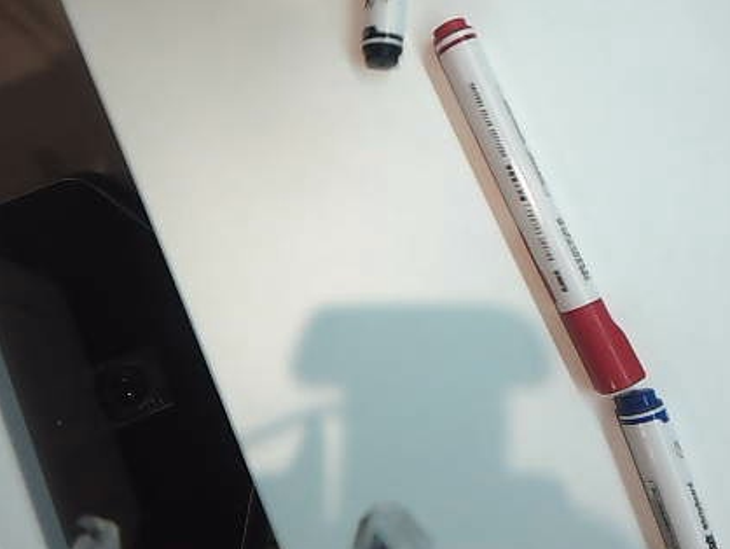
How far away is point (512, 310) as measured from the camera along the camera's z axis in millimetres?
298

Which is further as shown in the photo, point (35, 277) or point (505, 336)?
point (35, 277)

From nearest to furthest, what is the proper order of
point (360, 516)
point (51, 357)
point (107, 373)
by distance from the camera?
point (360, 516) < point (51, 357) < point (107, 373)

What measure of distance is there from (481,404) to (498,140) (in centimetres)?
9.6

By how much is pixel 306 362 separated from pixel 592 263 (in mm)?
112

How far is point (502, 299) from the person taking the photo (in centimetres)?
29.8

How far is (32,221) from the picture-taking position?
941mm

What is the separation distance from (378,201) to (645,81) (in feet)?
0.364

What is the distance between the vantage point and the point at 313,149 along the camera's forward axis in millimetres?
299

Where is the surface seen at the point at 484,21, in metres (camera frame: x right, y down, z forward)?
(0.046, -0.097, 0.304)

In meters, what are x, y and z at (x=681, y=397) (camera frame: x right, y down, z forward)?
(0.113, 0.044, 0.299)

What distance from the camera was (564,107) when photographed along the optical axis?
0.994 feet

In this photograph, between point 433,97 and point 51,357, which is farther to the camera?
point 51,357

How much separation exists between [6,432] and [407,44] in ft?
0.695

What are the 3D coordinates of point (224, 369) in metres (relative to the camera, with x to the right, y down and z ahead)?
(-0.052, 0.035, 0.293)

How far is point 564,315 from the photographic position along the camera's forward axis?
0.292 m

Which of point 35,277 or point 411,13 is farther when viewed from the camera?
point 35,277

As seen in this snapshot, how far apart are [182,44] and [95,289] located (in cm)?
69.2

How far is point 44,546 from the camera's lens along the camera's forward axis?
11.52 inches

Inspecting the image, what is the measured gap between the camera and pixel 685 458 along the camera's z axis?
0.297 metres

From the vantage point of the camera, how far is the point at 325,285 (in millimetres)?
296

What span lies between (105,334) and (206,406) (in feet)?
0.485

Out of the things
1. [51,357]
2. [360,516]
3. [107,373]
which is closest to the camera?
[360,516]
